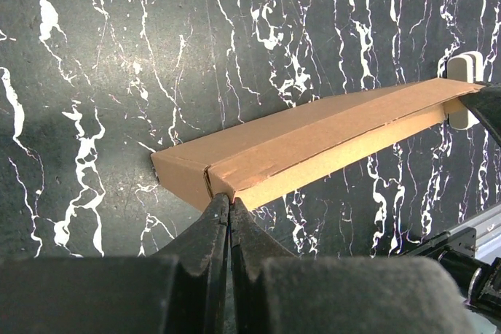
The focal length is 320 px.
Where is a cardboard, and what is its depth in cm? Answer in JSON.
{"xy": [258, 159], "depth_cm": 16.5}
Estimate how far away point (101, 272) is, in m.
0.033
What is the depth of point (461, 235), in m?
0.530
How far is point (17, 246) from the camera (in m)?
0.240
